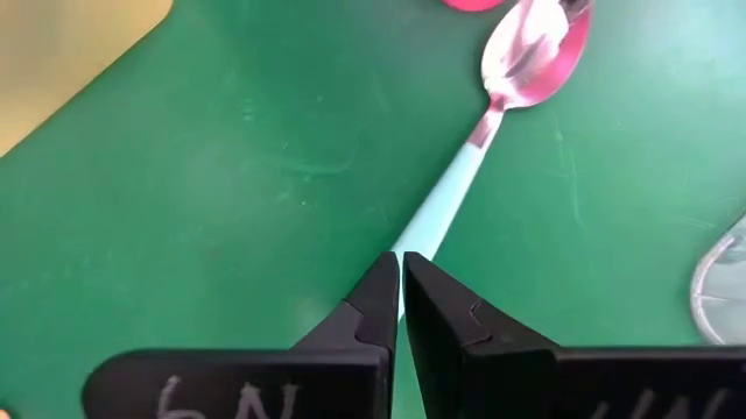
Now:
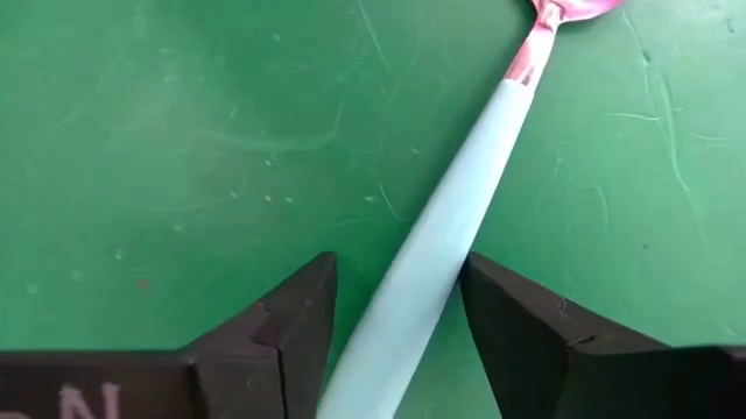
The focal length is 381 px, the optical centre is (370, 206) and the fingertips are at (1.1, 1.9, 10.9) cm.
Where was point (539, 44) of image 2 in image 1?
[491, 120]
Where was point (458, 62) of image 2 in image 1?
[438, 125]
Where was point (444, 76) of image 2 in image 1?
[427, 133]
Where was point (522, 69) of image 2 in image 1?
[479, 136]
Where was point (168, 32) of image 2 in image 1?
[248, 87]
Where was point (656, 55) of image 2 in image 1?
[569, 134]
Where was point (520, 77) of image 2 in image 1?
[477, 142]
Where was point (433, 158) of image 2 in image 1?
[415, 186]
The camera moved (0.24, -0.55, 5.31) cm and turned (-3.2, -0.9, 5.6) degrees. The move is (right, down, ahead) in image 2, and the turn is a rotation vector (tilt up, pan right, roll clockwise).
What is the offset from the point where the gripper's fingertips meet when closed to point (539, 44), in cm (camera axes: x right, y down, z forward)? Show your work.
In image 1: (491, 120)
Lens distortion: small
With the camera's turn undone = (491, 120) rotated by (3.2, 0.9, -5.6) degrees = (489, 85)
Parallax in x = 489 - 539 = -50 px
Pixels from centre = 489 - 370 = 119 px
Depth = (focal length * move right - pixels from centre * move ahead) / parallax = (381 * 0.24 - 119 * 5.31) / (-50) = (91.44 - 631.89) / (-50) = -540.45 / (-50) = 10.8 cm
Right of the camera = (x - centre x) * depth / focal length = (539 - 370) * 10.8 / 381 = 4.8 cm
Down from the camera = (y - centre y) * depth / focal length = (44 - 206) * 10.8 / 381 = -4.6 cm
From the fingertips = (right, down, depth) - fingertips = (4.8, -4.6, 10.8) - (1.1, 1.9, 10.9) = (3.7, -6.5, -0.1) cm
Is that point where the fingertips would close? no
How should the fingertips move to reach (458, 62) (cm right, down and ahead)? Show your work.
In image 1: (438, 125)
Lens distortion: small
With the camera's turn undone = (438, 125) rotated by (3.2, 0.9, -5.6) degrees = (436, 96)
Parallax in y = 96 - 62 = 34 px
Pixels from centre = 96 - 206 = -110 px
Depth = (focal length * move down - pixels from centre * move ahead) / parallax = (381 * (-0.55) - (-110) * 5.31) / 34 = (-209.55 - (-584.1)) / 34 = 374.55 / 34 = 11.0 cm
Right of the camera = (x - centre x) * depth / focal length = (458 - 370) * 11.0 / 381 = 2.5 cm
Down from the camera = (y - centre y) * depth / focal length = (62 - 206) * 11.0 / 381 = -4.2 cm
From the fingertips = (right, down, depth) - fingertips = (2.5, -4.2, 11.0) - (1.1, 1.9, 10.9) = (1.4, -6.1, 0.1) cm
Is that point where the fingertips would close? no
